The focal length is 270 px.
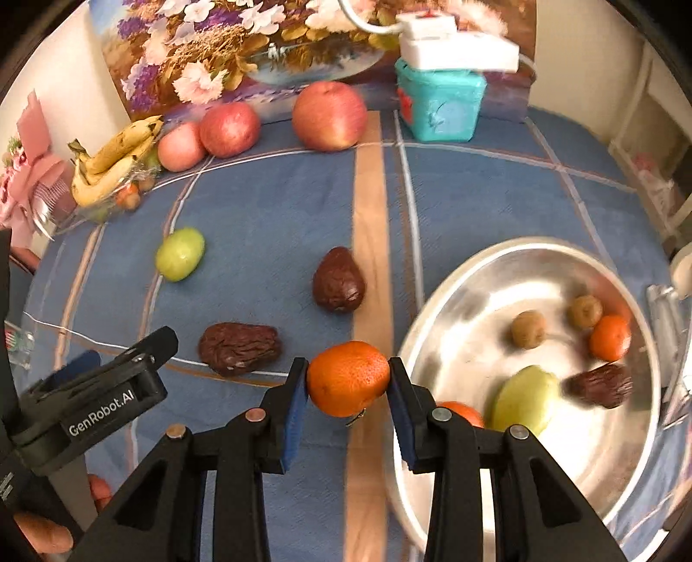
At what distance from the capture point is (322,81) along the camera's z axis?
9.54 inches

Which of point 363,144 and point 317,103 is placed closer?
point 317,103

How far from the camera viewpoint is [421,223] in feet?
0.617

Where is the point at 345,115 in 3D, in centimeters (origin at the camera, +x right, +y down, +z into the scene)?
(0.0, -16.7, 20.4)

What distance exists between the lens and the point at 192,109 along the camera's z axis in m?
0.258

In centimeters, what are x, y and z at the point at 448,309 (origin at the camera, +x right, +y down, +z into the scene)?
(5.9, 0.7, 14.3)

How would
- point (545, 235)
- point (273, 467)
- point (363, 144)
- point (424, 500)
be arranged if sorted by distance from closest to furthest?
point (273, 467) < point (424, 500) < point (545, 235) < point (363, 144)

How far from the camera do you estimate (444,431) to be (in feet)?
0.219

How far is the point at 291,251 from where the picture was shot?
19.7 cm

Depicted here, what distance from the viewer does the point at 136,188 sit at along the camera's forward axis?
26.3cm

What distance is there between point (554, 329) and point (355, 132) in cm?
24.5

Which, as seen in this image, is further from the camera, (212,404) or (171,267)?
(171,267)

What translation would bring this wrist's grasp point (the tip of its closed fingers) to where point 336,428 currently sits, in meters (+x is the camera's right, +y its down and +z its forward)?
(-0.006, 0.044, 0.020)

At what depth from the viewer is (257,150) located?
26.5 cm

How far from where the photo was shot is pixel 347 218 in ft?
0.653

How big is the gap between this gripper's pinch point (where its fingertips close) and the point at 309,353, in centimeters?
4.7

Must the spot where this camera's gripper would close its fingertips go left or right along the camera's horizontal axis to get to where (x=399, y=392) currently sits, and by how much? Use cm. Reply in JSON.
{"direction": "right", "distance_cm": 1.8}

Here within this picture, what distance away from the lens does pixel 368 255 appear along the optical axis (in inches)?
7.30

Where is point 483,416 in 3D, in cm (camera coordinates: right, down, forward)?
(8.7, 7.6, 13.9)

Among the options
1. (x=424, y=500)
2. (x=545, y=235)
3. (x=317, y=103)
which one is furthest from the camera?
(x=317, y=103)

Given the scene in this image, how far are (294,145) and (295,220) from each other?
0.117 m

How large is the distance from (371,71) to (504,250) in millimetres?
261

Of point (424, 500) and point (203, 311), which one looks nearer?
point (424, 500)

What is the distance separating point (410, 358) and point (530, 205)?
0.187 metres

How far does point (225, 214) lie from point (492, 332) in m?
0.245

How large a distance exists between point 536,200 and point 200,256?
312 millimetres

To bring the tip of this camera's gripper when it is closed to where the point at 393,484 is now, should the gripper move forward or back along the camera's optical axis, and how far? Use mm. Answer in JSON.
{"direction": "back", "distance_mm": 23}
